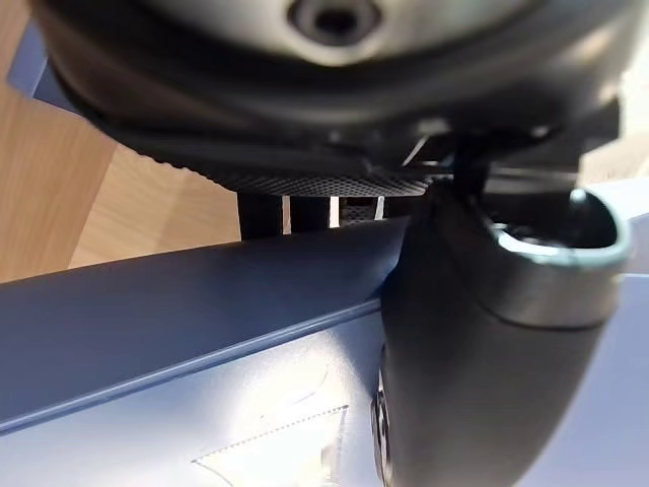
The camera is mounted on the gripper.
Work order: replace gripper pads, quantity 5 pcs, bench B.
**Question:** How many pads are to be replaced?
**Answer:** The work order calls for 5 pcs.

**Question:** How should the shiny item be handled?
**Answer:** Hold it gently by an edge and avoid dragging hard parts across its smooth face, which could scratch.

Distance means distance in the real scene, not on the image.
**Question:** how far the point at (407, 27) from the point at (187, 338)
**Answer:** 2.8 inches.

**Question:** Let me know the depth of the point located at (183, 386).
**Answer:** 2.5 inches.

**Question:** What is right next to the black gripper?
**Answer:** A smooth blue surface.

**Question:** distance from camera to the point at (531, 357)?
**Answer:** 1.8 inches.

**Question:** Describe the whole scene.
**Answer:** Dark gripper parts fill much of the close-up view, over a smooth blue object with a raised edge. Bright light reflects off the blue surface, and light brown wood-look flooring or tabletop shows at the left.

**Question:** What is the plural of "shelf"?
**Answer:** Shelves.

